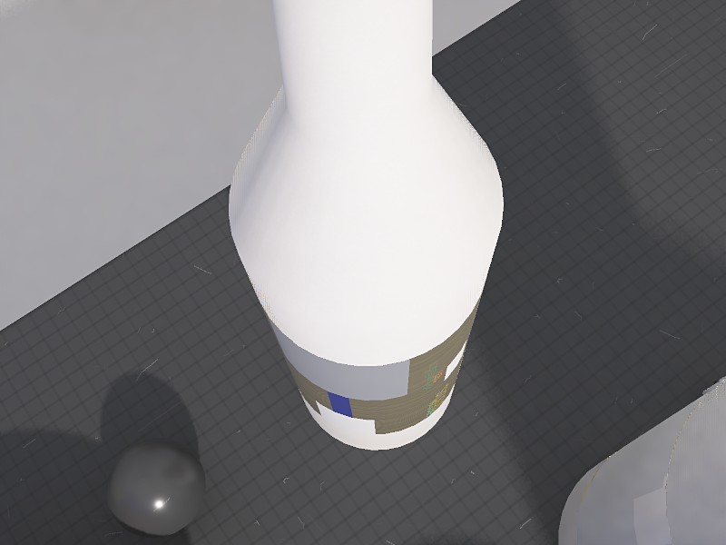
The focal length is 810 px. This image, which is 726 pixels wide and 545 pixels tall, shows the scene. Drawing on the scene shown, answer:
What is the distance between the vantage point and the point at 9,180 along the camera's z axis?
1.152 m

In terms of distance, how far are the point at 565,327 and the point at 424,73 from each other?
26.7 centimetres

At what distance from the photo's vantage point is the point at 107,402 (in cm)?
39.6

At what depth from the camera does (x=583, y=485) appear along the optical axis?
348 mm

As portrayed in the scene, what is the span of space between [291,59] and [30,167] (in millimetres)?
1113

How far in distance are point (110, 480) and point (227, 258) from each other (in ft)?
0.418

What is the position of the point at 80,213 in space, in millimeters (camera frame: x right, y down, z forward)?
(-392, -83, 1129)

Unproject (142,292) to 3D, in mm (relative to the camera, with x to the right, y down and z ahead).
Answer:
(-113, 10, 417)

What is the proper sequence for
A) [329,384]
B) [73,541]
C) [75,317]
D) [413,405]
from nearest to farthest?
1. [329,384]
2. [413,405]
3. [73,541]
4. [75,317]

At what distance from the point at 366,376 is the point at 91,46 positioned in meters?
1.126

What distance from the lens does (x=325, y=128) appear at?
165 millimetres

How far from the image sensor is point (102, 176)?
114.9 cm

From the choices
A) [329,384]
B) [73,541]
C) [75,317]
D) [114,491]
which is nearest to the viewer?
[329,384]

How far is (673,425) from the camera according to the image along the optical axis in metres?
0.243

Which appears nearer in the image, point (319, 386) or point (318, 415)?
point (319, 386)

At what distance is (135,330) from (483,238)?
0.249m

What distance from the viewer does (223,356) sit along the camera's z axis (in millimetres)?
403

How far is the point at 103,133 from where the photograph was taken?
117.6cm

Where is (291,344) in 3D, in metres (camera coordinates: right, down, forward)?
(-0.022, 0.023, 0.254)

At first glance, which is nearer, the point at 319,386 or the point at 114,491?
the point at 319,386

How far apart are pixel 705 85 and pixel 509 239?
0.481ft

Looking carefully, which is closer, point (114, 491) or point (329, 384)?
point (329, 384)

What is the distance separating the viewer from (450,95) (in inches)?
17.91
